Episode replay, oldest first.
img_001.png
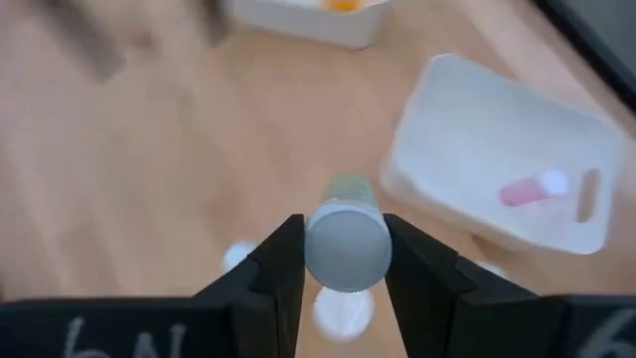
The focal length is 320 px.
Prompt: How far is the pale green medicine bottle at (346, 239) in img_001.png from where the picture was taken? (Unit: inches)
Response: Approximately 3.8in.

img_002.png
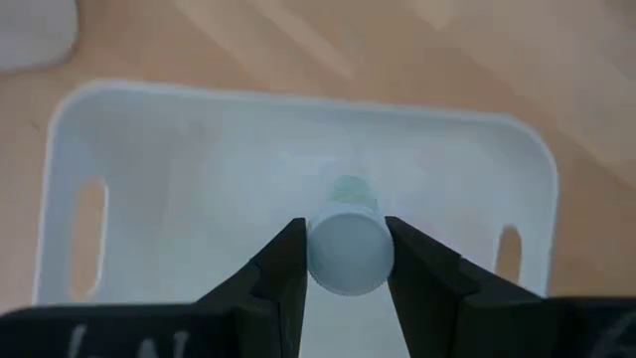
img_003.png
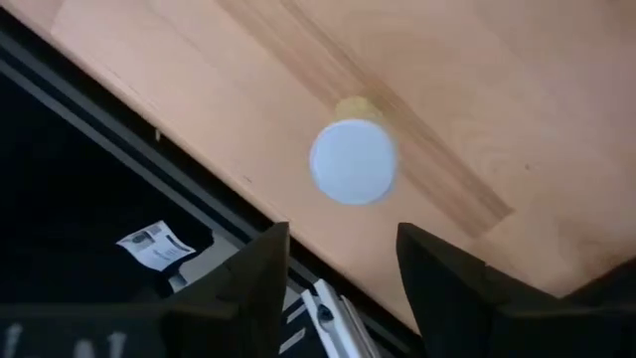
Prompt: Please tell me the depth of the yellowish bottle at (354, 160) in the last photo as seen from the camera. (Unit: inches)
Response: It's about 3.7in away.

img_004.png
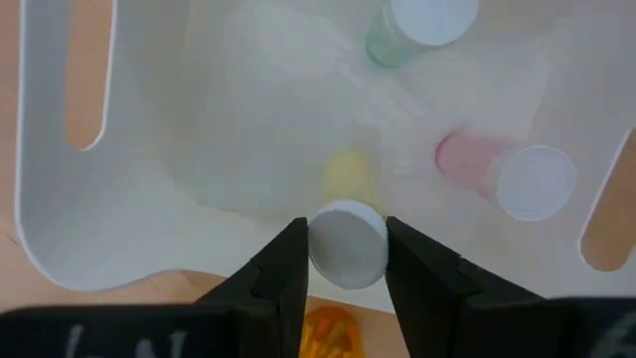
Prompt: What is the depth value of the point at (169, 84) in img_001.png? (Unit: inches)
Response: The depth is 14.8in.

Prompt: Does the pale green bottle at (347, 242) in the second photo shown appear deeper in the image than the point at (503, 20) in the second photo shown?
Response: No

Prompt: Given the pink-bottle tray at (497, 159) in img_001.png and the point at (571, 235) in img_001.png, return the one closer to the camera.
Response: Pretty sure it's the point at (571, 235) in img_001.png.

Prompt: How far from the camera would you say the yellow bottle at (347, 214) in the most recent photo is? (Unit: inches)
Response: 3.7in from the camera.

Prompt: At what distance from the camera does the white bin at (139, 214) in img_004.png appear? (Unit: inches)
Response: It's about 5.5in away.

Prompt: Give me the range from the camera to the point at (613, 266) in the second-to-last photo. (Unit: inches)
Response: Looks like 6.8in.

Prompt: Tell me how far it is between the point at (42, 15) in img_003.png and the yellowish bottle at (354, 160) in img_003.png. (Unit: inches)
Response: Somewhere around 6.7in.

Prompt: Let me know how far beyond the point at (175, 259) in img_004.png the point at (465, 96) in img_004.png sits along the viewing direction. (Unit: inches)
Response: Around 1.4in, I think.

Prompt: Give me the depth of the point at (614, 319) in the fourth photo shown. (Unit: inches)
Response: 1.4in or so.

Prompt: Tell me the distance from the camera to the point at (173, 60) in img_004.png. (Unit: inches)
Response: I'd estimate 6.3in.

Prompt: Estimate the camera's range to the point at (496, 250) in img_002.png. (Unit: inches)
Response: Depth: 7.4in.

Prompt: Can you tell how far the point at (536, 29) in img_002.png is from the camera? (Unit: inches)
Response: It's roughly 7.4in from the lens.

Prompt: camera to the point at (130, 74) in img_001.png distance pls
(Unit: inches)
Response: The point at (130, 74) in img_001.png sits about 14.8in away.

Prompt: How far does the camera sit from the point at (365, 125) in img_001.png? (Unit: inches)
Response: Depth: 14.9in.

